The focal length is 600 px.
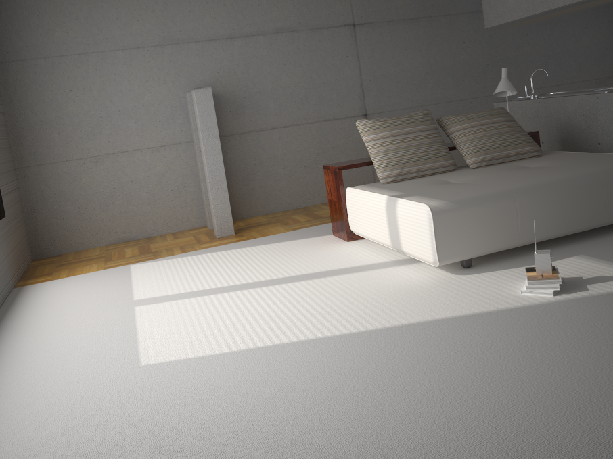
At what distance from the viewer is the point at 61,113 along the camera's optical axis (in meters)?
6.92

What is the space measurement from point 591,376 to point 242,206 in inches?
220

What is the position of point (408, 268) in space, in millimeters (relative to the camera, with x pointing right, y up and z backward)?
(764, -285, -4544)

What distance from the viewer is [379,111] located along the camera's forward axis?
8129 mm

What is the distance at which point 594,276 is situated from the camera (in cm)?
379

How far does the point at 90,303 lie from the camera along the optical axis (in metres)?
4.87

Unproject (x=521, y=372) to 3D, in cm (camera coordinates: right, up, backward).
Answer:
(96, -63, -273)

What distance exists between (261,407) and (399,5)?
6.67m

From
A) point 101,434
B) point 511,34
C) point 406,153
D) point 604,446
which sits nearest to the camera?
point 604,446

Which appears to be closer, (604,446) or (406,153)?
(604,446)

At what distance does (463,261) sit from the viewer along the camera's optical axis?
430 centimetres

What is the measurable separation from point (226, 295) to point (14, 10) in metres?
4.53

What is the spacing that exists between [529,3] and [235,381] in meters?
5.62

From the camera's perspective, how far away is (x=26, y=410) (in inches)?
122

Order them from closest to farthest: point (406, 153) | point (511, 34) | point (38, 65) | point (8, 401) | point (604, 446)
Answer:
point (604, 446)
point (8, 401)
point (406, 153)
point (38, 65)
point (511, 34)

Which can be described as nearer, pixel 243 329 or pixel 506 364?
pixel 506 364

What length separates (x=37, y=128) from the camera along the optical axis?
6.87 metres

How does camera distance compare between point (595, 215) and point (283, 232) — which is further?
point (283, 232)

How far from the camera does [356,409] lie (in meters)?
2.63

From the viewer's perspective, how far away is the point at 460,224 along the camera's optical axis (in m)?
4.15

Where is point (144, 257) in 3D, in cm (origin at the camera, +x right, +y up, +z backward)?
(-169, -29, -629)

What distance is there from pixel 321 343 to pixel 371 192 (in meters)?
1.93

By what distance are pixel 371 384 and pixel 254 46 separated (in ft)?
18.5
